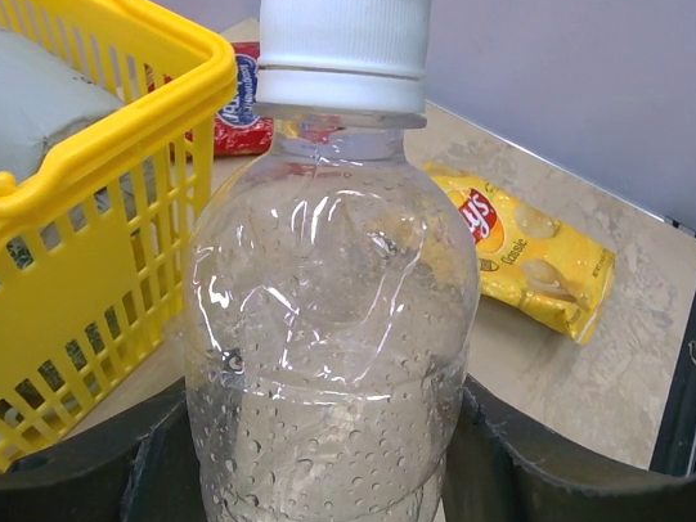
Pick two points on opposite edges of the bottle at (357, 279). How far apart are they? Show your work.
Actual size ≈ 5.3 cm
Opposite edges: (187, 279), (477, 279)
Apparent size = 477 - 187 = 290 px
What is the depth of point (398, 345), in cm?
8.1
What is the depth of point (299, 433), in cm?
8.1
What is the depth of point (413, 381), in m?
0.083
